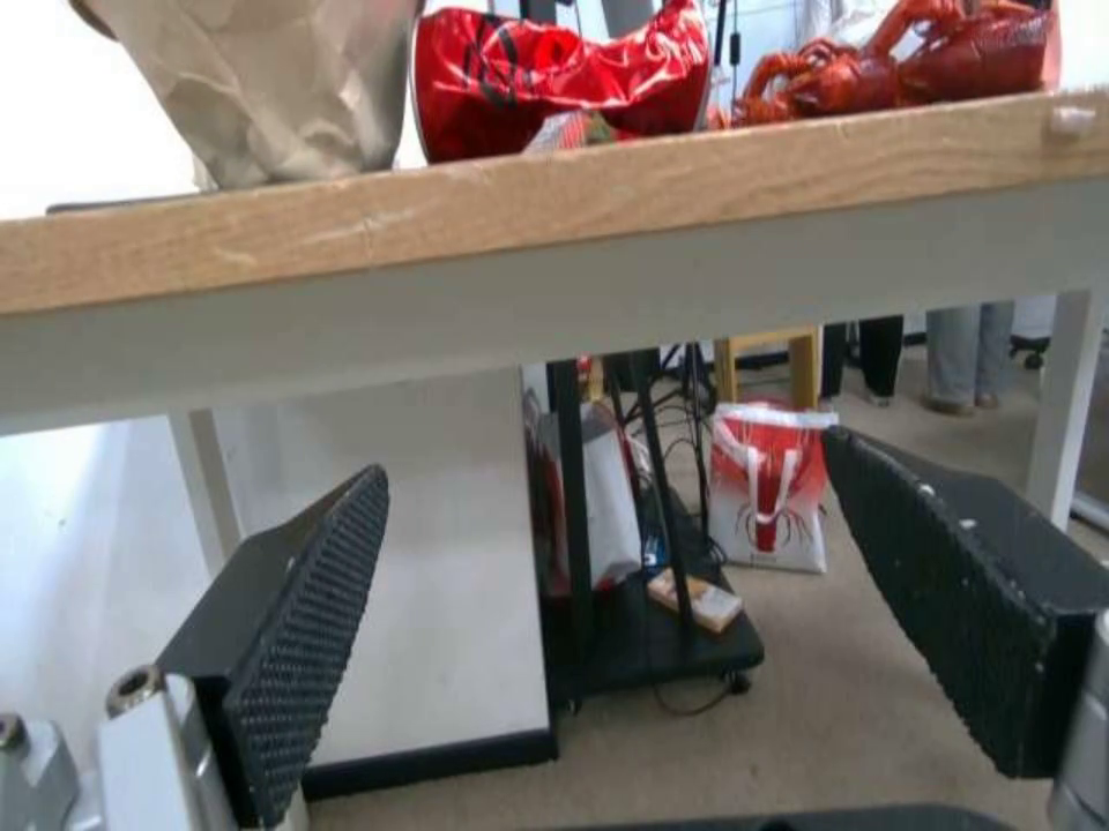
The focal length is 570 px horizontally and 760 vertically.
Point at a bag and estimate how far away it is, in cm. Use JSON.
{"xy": [768, 477], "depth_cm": 134.8}
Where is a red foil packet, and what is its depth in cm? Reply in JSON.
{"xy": [491, 76], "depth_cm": 23.5}
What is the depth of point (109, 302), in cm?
17.0
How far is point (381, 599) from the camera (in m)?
0.914
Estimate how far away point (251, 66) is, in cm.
19.5
